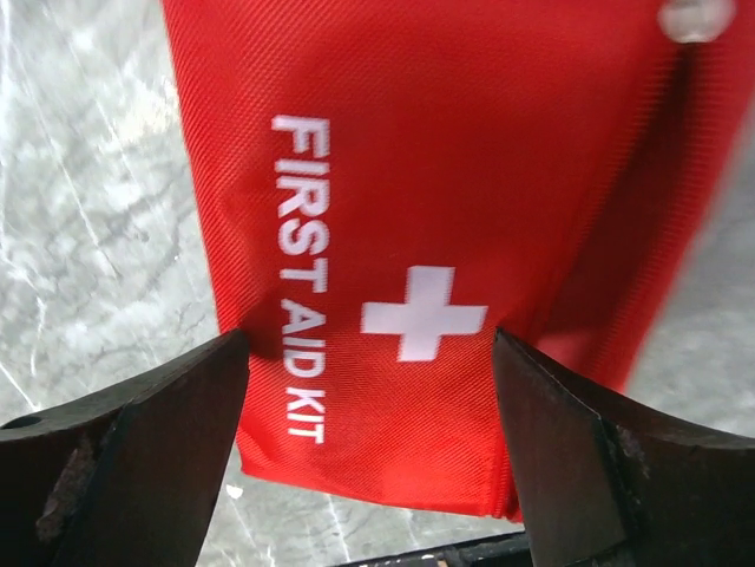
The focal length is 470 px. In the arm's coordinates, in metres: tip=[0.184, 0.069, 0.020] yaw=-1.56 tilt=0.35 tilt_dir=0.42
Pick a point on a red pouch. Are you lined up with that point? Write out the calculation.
Red pouch: pixel (426, 174)
Going straight down, the gripper lands at: (369, 338)
Error right in the picture ≈ 0.016 m
Error up in the picture ≈ 0.054 m
Picture right, in the arm's axes = (cos(yaw), sin(yaw)) = (cos(-1.56), sin(-1.56)) = (0.011, -1.000)
Picture up, in the arm's axes = (-sin(yaw), cos(yaw)) = (1.000, 0.011)
Move = error right * picture right + error up * picture up = 0.016 * (0.011, -1.000) + 0.054 * (1.000, 0.011) = (0.054, -0.015) m
Goal = tip + move = (0.184, 0.069) + (0.054, -0.015) = (0.238, 0.054) m
Distance to move = sqrt(0.054^2 + (-0.015)^2) = 0.056 m
Lined up (within 0.02 m)? 0.056 >= 0.02, so no
